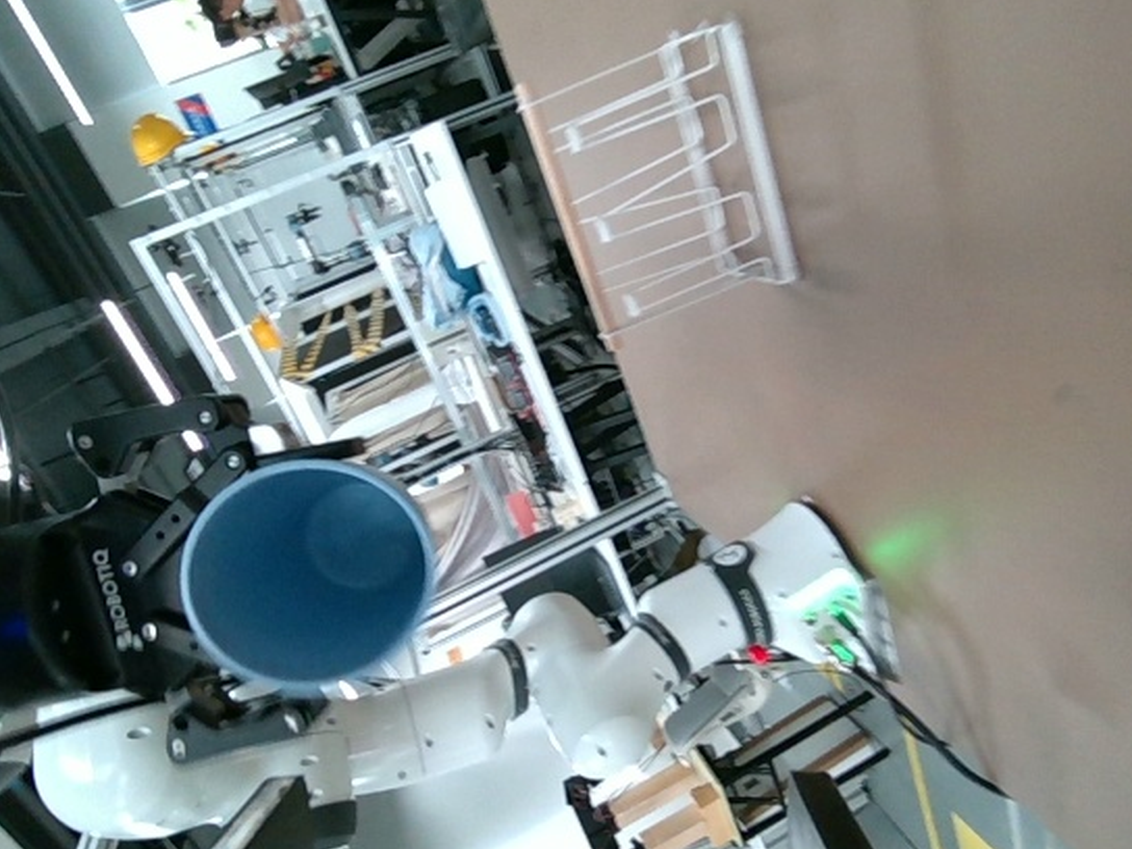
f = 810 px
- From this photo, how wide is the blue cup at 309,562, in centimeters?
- 8.1 cm
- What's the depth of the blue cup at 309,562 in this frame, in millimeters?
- 297 mm
